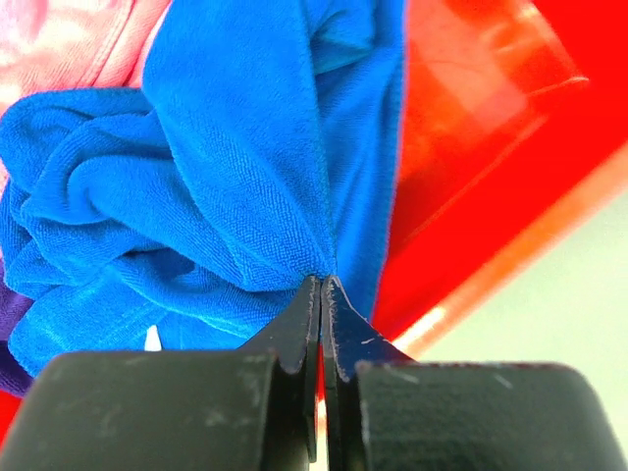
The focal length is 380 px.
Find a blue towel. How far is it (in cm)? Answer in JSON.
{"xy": [175, 205], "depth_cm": 16.8}
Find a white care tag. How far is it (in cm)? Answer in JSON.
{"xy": [151, 338], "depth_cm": 22.0}
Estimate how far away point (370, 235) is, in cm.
19.6
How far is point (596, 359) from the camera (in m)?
0.258
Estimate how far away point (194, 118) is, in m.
0.148
